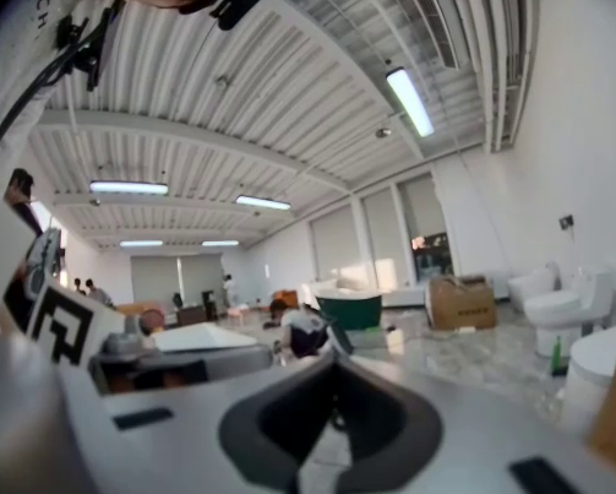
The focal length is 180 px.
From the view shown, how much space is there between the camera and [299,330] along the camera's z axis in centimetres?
191.3

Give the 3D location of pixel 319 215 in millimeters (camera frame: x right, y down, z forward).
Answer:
(288, -861, 4949)

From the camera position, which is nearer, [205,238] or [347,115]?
[347,115]

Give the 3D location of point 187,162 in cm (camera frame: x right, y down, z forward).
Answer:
(-190.4, -134.6, 261.8)

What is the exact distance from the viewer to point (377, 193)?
152.71 inches

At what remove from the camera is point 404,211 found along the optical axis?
135.69 inches

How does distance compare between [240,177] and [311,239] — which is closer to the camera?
[240,177]

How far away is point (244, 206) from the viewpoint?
14.366ft

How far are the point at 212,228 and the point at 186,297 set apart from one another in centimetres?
264.6

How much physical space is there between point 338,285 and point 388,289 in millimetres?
1351

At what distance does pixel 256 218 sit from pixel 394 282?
4.240 meters

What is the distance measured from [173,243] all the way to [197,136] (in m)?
5.239

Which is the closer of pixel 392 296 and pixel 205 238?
pixel 392 296

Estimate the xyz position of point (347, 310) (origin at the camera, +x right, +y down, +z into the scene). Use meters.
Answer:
(0.582, 0.962, 2.624)

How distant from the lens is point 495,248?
2070mm

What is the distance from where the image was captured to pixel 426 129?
1913 millimetres

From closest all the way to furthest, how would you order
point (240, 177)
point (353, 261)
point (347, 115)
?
point (347, 115) → point (240, 177) → point (353, 261)

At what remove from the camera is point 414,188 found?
3.302 meters

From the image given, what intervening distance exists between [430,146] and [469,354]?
3317 mm

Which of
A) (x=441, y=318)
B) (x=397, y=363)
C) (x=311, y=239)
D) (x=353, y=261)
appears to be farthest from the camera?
(x=311, y=239)

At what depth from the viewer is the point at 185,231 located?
5.077 meters

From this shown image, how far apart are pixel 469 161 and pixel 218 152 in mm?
4111

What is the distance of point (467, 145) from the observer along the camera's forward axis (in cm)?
225.3
